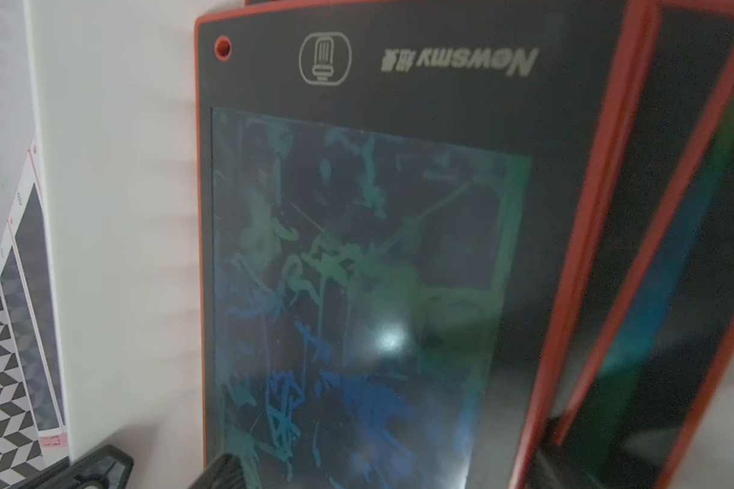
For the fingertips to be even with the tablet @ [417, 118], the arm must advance 25mm.
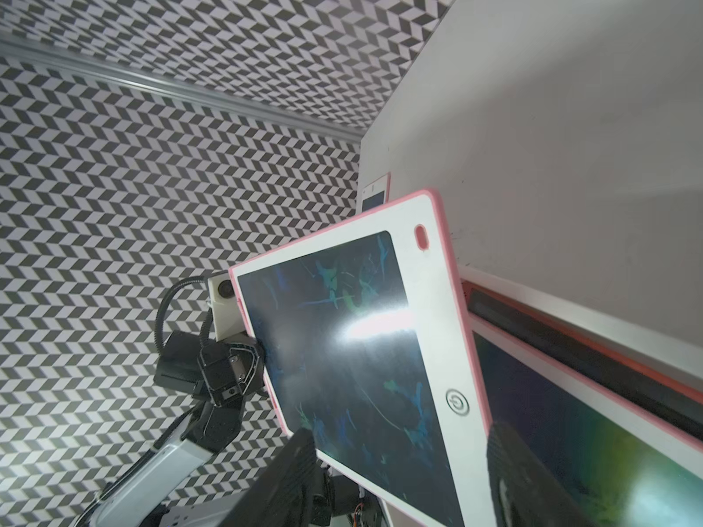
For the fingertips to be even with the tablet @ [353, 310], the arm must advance 82mm.
